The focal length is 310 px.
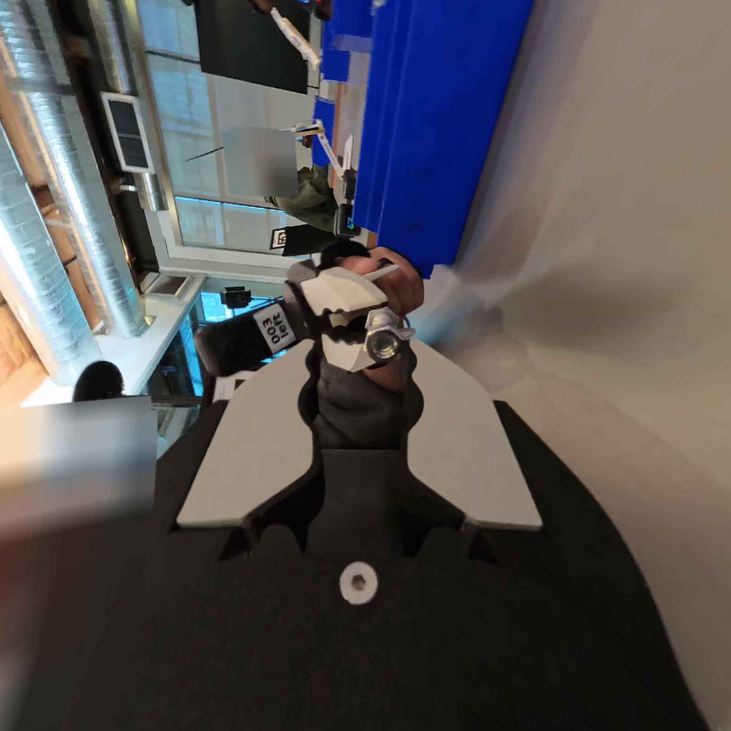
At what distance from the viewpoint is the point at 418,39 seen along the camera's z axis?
25.2cm

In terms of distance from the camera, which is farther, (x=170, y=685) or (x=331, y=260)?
(x=331, y=260)

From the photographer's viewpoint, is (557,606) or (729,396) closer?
(557,606)

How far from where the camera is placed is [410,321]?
0.52 meters

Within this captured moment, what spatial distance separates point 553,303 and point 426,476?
214 millimetres

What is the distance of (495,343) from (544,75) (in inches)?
8.39

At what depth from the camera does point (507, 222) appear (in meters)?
0.29

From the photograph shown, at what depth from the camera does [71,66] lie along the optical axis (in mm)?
2742

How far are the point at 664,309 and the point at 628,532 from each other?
121 millimetres

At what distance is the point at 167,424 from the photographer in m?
4.01

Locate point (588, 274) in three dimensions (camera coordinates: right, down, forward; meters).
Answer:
(0.144, -0.059, 0.204)

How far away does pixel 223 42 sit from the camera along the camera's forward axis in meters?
2.77

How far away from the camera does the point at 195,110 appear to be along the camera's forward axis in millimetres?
3973

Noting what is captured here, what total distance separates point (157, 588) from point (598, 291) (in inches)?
9.70

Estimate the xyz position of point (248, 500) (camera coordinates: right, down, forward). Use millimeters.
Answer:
(-24, 28, 65)

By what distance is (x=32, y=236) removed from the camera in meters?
2.22

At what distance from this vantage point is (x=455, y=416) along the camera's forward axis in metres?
0.09

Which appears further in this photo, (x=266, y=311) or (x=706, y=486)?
(x=266, y=311)

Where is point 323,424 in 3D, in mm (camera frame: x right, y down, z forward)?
(-66, 93, 493)

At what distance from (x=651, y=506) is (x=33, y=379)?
13.878 feet

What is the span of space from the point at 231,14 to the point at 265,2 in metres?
1.51

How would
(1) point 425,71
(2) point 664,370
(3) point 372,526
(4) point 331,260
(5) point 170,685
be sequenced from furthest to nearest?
(3) point 372,526
(1) point 425,71
(4) point 331,260
(2) point 664,370
(5) point 170,685

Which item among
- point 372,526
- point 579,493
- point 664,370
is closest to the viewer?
point 579,493
